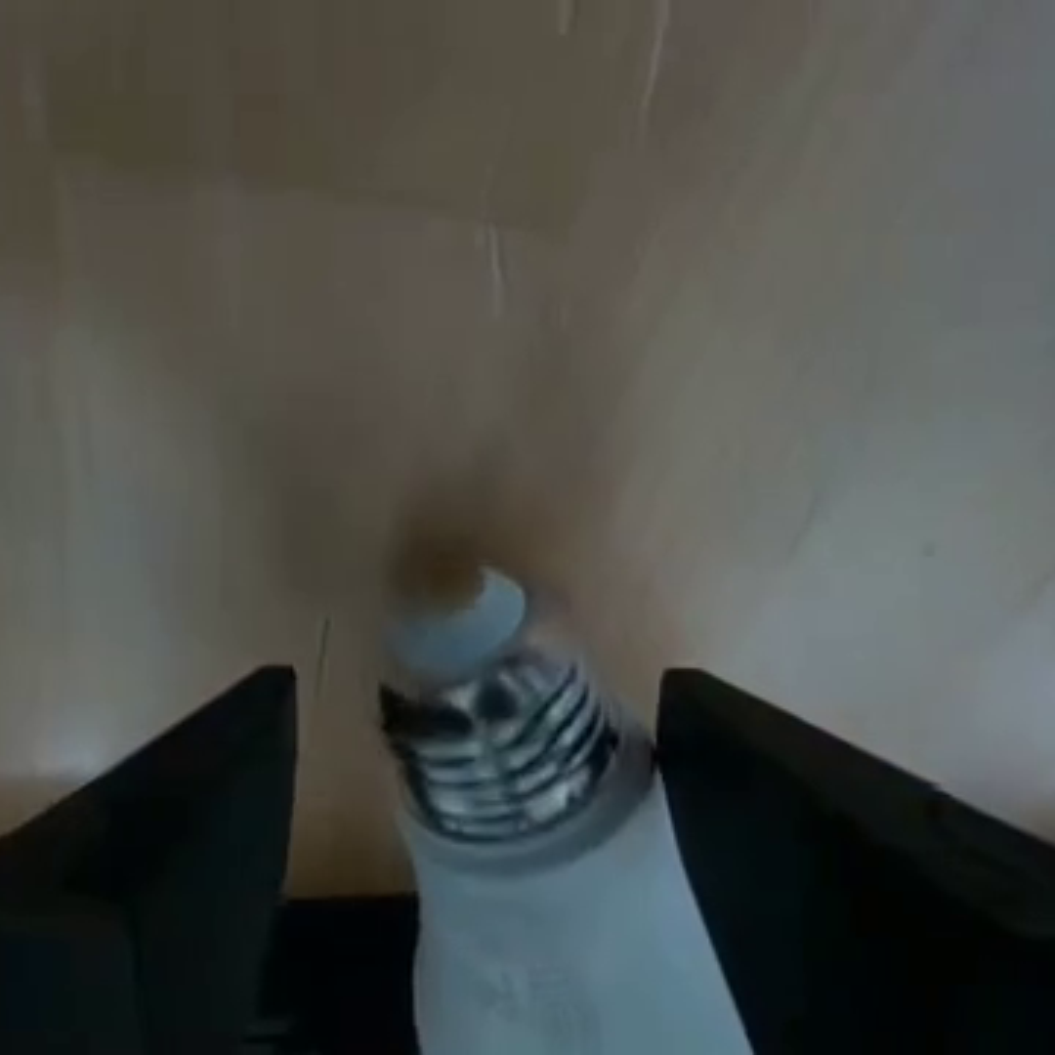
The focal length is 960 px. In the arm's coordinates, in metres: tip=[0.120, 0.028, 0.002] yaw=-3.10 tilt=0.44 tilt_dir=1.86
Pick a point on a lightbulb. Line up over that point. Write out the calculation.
Lightbulb: pixel (534, 836)
Where the gripper would land: (482, 697)
Offset right in the picture ≈ 0.005 m
Offset up in the picture ≈ -0.008 m
Picture right, in the arm's axes = (cos(yaw), sin(yaw)) = (cos(-3.10), sin(-3.10)) = (-0.999, -0.042)
Picture up, in the arm's axes = (-sin(yaw), cos(yaw)) = (0.042, -0.999)
Move = offset right × picture right + offset up × picture up = 0.005 × (-0.999, -0.042) + (-0.008) × (0.042, -0.999) = (-0.005, 0.008) m
Target = tip + move = (0.120, 0.028) + (-0.005, 0.008) = (0.115, 0.036) m
Distance to move = √((-0.005)² + 0.008²) = 0.009 m
Lined up already (within 0.02 m)? 0.009 < 0.02, so yes
